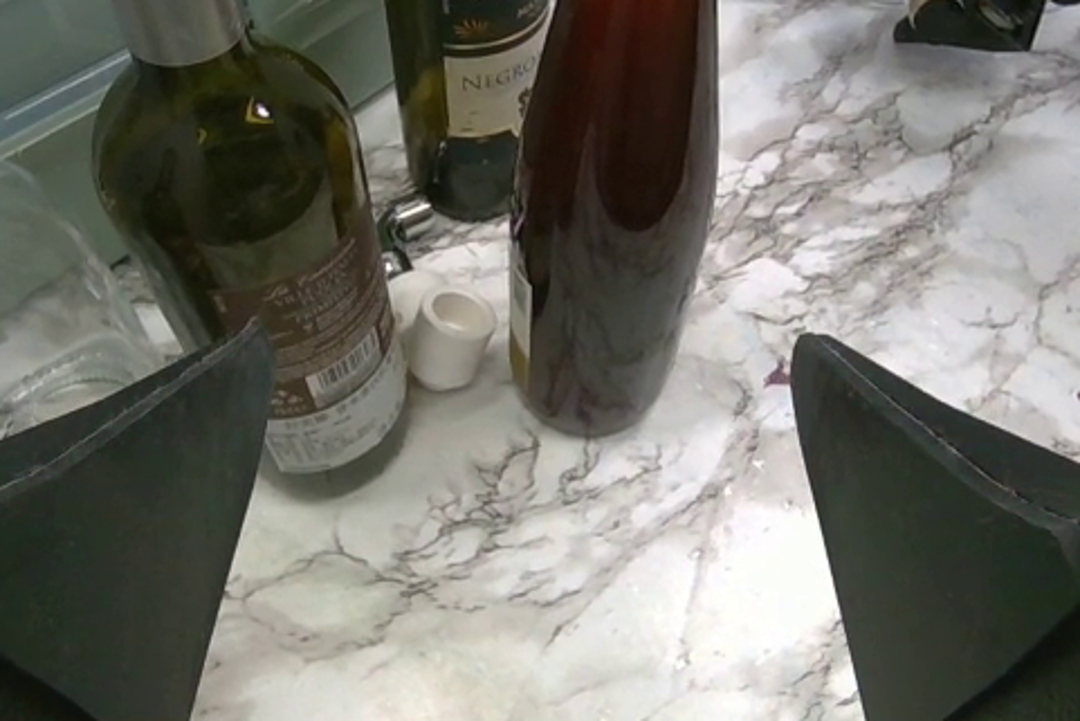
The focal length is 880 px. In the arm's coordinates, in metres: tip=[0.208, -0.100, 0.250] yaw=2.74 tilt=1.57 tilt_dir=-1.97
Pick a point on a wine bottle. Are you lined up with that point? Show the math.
Wine bottle: pixel (232, 185)
Spot straight below the gripper: (527, 698)
Offset right in the image: about -0.082 m
Offset up in the image: about 0.081 m
Image right, in the arm's axes = (cos(yaw), sin(yaw)) = (cos(2.74), sin(2.74)) = (-0.920, 0.391)
Image up, in the arm's axes = (-sin(yaw), cos(yaw)) = (-0.391, -0.920)
Move = offset right * image right + offset up * image up = -0.082 * (-0.920, 0.391) + 0.081 * (-0.391, -0.920) = (0.044, -0.107) m
New position = tip + move = (0.208, -0.100) + (0.044, -0.107) = (0.252, -0.207) m
Distance to move = sqrt(0.044^2 + (-0.107)^2) = 0.116 m
Lined up (within 0.02 m)? 0.116 >= 0.02, so no
